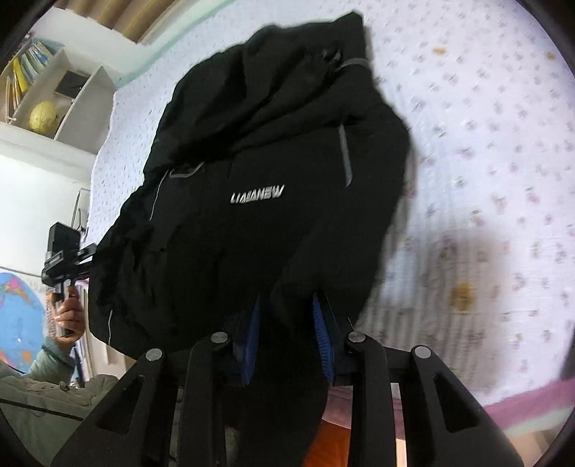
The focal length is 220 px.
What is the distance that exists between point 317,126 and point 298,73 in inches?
2.98

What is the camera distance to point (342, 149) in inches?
7.35

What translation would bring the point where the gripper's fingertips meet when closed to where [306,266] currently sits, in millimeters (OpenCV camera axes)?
(13, -22, 8)

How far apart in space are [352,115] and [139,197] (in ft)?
1.367

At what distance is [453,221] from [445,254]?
26mm

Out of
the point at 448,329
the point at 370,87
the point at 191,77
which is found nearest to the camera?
the point at 448,329

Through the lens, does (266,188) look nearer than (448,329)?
No

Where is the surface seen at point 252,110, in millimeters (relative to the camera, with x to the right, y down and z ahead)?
(-36, -157, 224)

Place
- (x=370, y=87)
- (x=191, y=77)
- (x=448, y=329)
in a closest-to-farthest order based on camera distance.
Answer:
(x=448, y=329), (x=370, y=87), (x=191, y=77)

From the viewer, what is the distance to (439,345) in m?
0.120

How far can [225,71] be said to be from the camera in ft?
0.721

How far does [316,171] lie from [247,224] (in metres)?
0.087

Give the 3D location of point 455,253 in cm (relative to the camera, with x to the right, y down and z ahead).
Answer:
(12.9, 0.8, 12.6)

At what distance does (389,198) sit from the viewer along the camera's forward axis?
0.507 feet

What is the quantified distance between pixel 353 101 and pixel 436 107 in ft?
0.286

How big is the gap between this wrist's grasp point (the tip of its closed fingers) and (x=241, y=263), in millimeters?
93

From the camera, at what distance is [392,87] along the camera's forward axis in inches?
6.93

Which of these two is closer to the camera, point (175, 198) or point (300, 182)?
point (300, 182)

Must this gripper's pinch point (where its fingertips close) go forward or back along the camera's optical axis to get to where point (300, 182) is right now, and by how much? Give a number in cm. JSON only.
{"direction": "forward", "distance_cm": 7.5}

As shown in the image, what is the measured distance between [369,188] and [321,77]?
0.143 metres

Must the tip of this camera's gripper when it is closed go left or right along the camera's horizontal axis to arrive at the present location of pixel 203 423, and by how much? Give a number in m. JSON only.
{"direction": "left", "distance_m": 0.021}

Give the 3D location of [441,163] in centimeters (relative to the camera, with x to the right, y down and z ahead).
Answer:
(13.3, -6.7, 14.1)

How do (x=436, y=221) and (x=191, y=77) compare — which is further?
(x=191, y=77)

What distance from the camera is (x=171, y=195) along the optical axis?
0.305 m

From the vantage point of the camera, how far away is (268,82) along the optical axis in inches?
8.14

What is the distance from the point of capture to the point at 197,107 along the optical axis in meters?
0.241

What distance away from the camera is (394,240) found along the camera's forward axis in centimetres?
16.0
